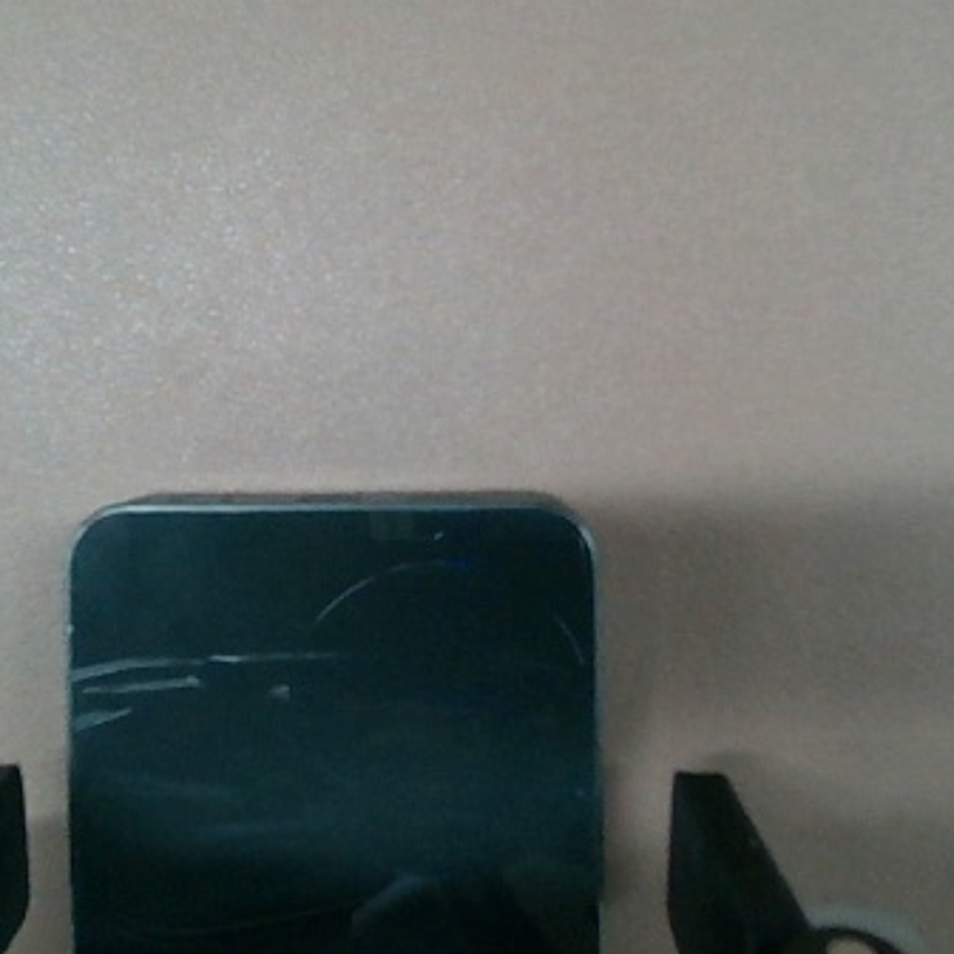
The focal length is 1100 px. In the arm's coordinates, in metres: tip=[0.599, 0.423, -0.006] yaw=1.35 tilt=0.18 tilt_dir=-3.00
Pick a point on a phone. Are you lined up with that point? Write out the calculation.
Phone: at (339, 722)
Going straight down, the gripper lands at: (357, 798)
Error right in the picture ≈ 0.000 m
Error up in the picture ≈ 0.015 m
Picture right, in the arm's axes = (cos(yaw), sin(yaw)) = (cos(1.35), sin(1.35)) = (0.219, 0.976)
Picture up, in the arm's axes = (-sin(yaw), cos(yaw)) = (-0.976, 0.219)
Move = error right · picture right + error up · picture up = 0.000 · (0.219, 0.976) + 0.015 · (-0.976, 0.219) = (-0.015, 0.003) m
Goal = tip + move = (0.599, 0.423) + (-0.015, 0.003) = (0.584, 0.426) m
Length of the move = √((-0.015)² + 0.003²) = 0.015 m
Lined up (within 0.02 m)? 0.015 < 0.02, so yes
